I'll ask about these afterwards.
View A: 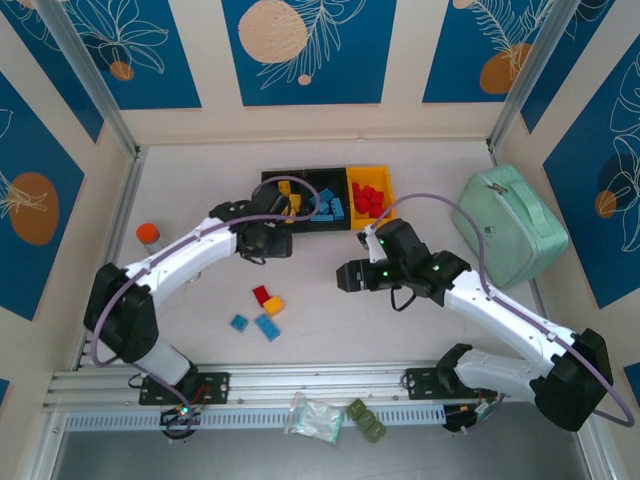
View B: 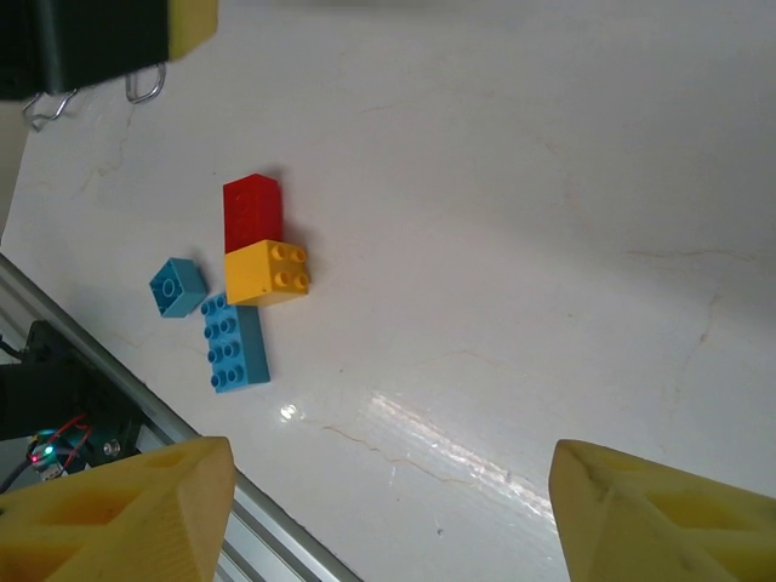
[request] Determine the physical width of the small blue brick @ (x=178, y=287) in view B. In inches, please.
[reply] 1.5 inches.
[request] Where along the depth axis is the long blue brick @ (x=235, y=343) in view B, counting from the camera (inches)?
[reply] 11.9 inches.
